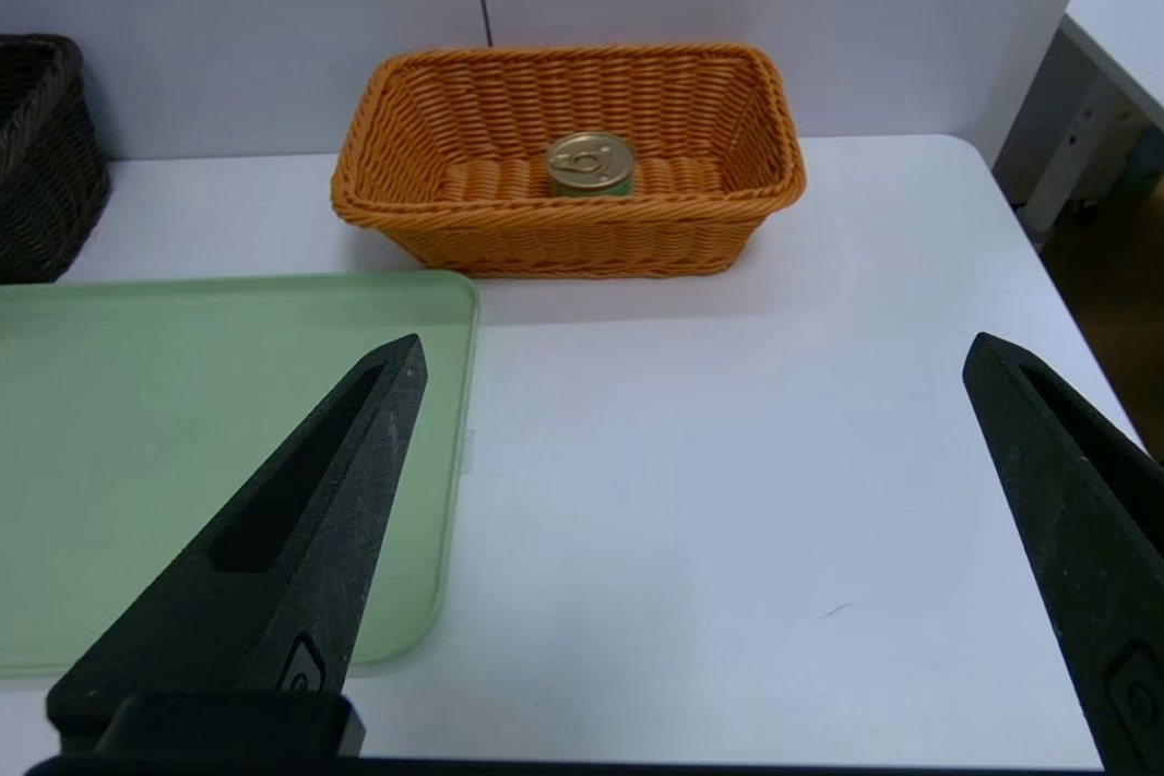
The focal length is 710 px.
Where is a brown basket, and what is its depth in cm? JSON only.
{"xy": [463, 114], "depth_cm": 54.7}
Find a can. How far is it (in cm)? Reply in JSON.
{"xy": [589, 157], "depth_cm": 50.7}
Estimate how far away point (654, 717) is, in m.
0.33
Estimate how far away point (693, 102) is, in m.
0.54
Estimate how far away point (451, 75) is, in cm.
53.0
